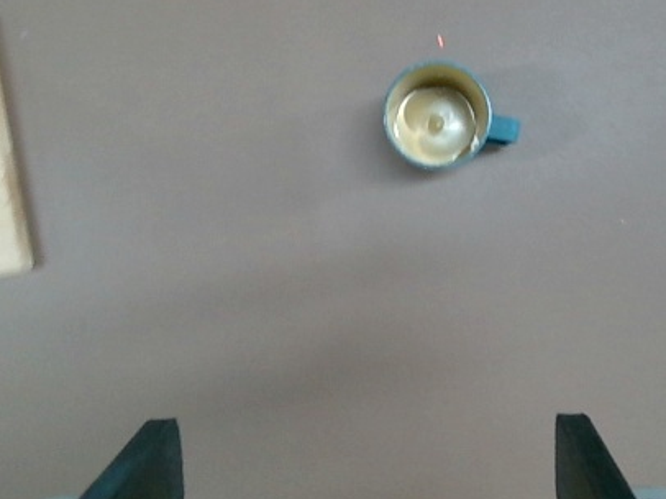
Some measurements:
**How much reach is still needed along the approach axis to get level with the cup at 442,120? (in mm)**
420 millimetres.

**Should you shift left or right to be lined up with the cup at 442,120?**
Right.

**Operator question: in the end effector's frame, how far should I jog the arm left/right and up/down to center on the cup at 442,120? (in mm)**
43 millimetres to the right, 80 millimetres up.

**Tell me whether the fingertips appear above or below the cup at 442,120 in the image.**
Below.

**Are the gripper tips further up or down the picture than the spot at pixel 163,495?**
Up.

